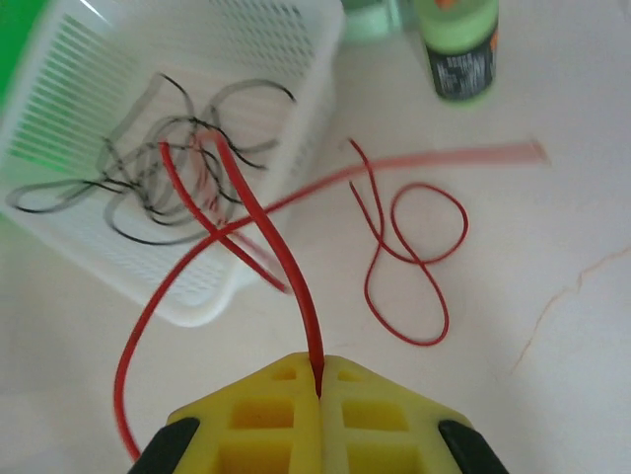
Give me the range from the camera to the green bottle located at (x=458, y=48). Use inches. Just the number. 9.7
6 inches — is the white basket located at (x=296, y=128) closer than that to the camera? nope
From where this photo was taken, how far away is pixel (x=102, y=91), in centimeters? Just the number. 46.1
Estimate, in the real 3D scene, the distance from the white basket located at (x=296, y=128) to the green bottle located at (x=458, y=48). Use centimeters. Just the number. 11.6
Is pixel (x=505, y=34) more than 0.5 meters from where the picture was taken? nope
